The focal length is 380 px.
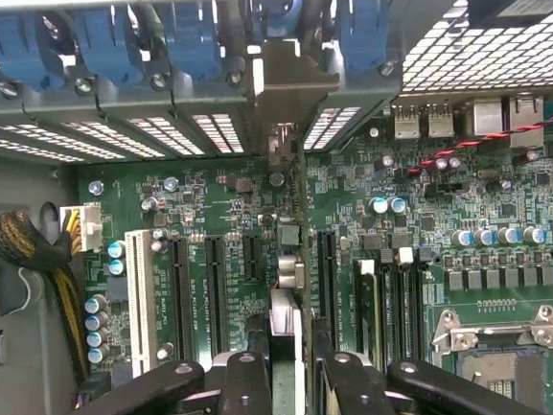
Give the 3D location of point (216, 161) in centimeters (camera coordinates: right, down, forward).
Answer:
(-3.4, -2.6, 21.1)

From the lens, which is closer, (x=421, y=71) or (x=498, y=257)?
(x=421, y=71)

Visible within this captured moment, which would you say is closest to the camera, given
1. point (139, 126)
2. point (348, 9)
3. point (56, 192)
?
point (348, 9)

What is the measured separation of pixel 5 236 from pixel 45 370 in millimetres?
82

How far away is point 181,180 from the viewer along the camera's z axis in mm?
211

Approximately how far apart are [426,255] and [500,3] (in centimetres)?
13.9

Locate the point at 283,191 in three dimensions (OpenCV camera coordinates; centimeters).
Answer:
(0.4, -0.9, 21.2)

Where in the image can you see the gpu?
[288,302]

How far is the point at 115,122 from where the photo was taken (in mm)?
118

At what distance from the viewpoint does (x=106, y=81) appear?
0.100m

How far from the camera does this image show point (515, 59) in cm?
14.2

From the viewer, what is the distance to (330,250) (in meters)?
0.207

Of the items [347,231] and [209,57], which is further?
[347,231]

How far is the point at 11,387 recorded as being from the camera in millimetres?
158

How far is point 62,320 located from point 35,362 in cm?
2.7

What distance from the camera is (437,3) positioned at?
9.5cm

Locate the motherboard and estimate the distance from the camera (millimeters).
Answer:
(206, 216), 211 millimeters

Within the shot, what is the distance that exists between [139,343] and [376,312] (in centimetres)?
12.3

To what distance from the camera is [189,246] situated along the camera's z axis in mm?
210
